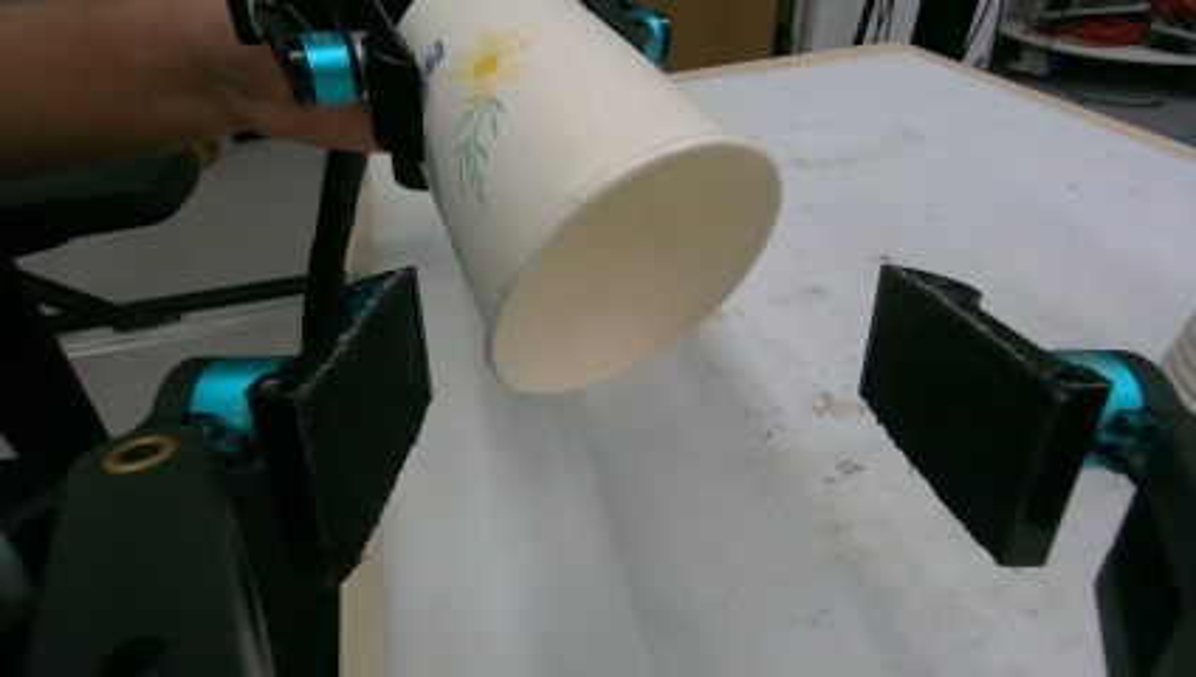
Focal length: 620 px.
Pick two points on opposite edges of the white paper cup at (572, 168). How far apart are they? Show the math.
Physical span ≈ 5.6 cm
Endpoints: (440, 213), (716, 121)
Span in pixels = sqrt((716 - 440)^2 + (213 - 121)^2) = 291 px
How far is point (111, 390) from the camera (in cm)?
116.6
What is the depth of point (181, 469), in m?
0.062
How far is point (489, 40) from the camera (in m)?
0.121
